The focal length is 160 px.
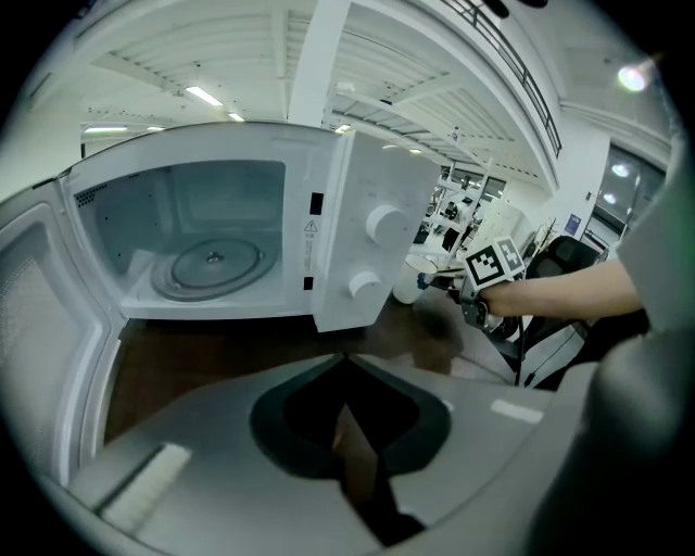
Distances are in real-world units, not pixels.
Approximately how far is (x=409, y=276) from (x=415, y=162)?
22.4 centimetres

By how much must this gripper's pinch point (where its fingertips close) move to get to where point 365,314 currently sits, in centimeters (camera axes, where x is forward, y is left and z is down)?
(11.9, -2.0, -0.3)

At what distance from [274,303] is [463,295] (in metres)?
0.332

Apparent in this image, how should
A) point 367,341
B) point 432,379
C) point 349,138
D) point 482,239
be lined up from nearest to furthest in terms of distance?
point 432,379
point 349,138
point 367,341
point 482,239

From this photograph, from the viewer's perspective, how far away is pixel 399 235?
154 millimetres

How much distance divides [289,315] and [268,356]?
6.4 cm

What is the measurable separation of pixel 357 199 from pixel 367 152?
0.039m

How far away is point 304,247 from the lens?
178 mm

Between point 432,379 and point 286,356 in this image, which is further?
point 286,356

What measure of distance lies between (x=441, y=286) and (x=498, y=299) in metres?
0.122

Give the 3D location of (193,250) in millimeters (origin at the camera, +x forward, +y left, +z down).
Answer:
(263, 311, -59)

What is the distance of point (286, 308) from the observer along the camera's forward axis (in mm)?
222

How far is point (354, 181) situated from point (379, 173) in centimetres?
2.3

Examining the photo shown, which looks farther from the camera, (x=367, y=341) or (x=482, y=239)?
(x=482, y=239)

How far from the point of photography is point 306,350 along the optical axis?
21.1cm

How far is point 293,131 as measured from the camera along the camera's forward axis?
106 millimetres

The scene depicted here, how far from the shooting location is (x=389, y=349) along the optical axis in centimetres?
24.5

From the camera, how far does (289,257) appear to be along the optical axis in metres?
0.182

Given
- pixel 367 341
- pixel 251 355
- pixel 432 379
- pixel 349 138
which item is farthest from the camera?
pixel 367 341

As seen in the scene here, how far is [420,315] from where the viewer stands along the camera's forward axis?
1.064 ft

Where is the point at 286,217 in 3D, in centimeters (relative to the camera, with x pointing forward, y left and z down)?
(15.3, 5.9, -6.1)

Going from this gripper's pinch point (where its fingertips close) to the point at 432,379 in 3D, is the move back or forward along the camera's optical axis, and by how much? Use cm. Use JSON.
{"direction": "back", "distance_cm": 4.9}

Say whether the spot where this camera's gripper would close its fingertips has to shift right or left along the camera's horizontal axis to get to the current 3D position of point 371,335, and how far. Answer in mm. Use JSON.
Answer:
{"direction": "right", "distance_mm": 35}

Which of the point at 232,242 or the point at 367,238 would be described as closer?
the point at 367,238

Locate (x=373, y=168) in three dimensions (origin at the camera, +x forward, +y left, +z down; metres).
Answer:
(0.119, -0.022, -0.090)

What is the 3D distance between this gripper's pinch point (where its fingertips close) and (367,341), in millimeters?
148

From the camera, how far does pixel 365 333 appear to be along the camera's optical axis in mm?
259
